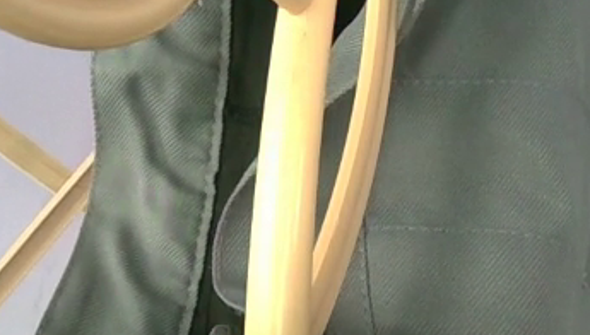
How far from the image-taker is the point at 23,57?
846mm

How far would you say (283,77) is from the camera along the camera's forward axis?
129 mm

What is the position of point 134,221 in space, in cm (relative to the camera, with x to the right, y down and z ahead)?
(-4.3, 1.5, 19.9)

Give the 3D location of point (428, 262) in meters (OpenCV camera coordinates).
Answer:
(0.032, 0.023, 0.177)

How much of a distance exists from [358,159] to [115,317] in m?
0.082

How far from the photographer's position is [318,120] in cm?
12.9

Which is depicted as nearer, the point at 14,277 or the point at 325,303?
the point at 325,303

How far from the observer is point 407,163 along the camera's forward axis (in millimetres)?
185

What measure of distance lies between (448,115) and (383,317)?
0.053 meters

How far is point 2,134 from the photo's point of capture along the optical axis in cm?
59.0

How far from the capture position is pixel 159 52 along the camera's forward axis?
0.203 m

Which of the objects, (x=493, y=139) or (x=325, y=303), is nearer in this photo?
(x=325, y=303)

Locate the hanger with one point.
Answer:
(286, 238)

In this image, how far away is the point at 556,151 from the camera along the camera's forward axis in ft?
0.609

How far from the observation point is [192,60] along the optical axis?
200 mm

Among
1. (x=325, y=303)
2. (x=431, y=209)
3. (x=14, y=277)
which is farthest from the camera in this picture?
(x=14, y=277)

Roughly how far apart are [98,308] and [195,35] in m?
0.076
